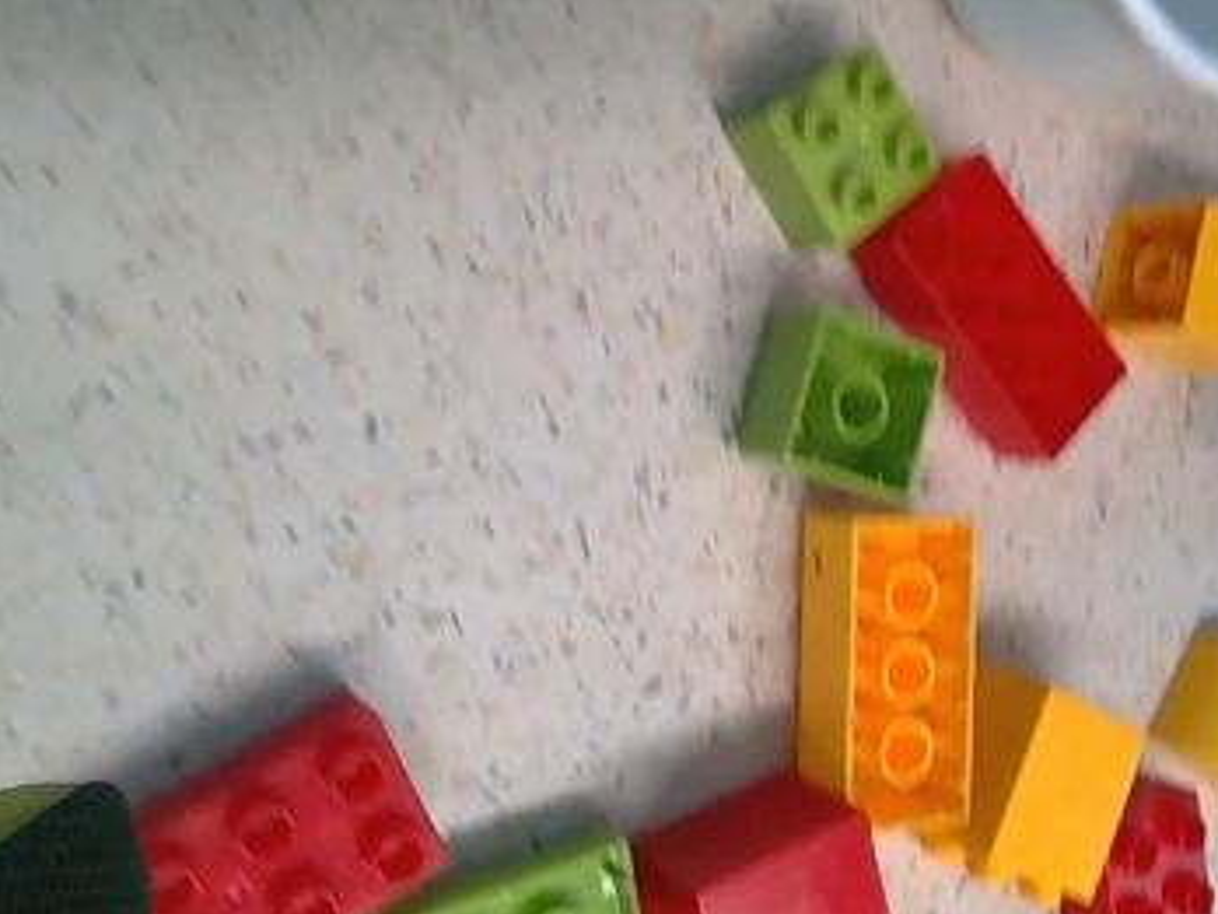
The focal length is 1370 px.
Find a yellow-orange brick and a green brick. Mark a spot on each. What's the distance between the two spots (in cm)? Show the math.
Yellow-orange brick: pixel (887, 674), depth ≈ 27.7 cm
Green brick: pixel (838, 152), depth ≈ 27.7 cm
Difference across the image ≈ 10.6 cm
Depth difference = 27.7 - 27.7 = 0.0 cm
Distance = √(difference across the image² + depth difference²) = √(10.6² + 0.0²) = 10.6 cm
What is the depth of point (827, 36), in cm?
29.9
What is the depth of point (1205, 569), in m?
0.35
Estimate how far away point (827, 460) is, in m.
0.27
